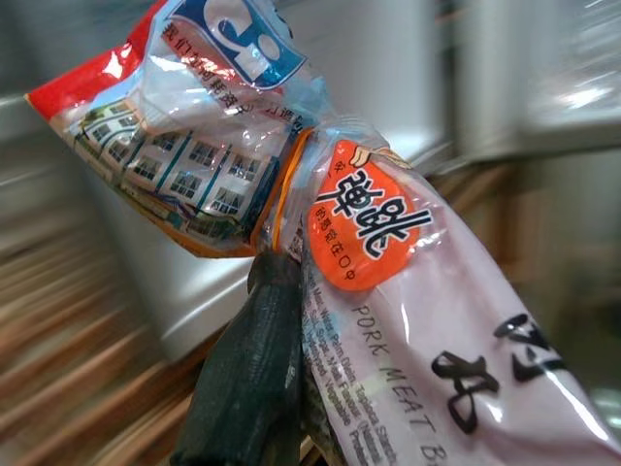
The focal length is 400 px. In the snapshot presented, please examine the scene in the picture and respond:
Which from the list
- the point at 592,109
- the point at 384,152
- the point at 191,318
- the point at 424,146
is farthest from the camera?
the point at 424,146

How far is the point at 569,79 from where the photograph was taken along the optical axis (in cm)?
36.1

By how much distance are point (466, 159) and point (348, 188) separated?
45.0cm

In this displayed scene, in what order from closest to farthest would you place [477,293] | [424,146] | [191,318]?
[477,293] → [191,318] → [424,146]

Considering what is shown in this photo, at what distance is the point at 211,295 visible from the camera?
10.03 inches

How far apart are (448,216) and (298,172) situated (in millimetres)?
35

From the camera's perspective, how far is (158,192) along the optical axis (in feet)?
0.268

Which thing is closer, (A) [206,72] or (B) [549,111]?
(A) [206,72]

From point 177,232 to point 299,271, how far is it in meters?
0.033

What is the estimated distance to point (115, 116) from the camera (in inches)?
2.95

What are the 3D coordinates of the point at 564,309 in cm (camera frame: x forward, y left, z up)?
(86.0, -55.4, -16.9)

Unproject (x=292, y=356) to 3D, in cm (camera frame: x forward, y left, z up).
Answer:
(6.2, 0.3, -2.0)

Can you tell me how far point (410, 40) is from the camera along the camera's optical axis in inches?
17.87

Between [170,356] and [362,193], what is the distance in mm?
232

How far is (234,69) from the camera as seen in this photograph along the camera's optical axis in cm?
7.9

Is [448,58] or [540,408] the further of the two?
[448,58]

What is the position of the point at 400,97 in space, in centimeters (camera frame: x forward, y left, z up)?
(49.1, -10.9, 16.8)

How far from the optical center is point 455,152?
473 mm

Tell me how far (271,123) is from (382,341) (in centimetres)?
5.2

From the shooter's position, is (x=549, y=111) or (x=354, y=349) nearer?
(x=354, y=349)

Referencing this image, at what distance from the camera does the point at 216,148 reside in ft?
0.270

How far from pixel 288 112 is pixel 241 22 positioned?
0.78 inches

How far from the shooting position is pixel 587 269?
0.868 metres
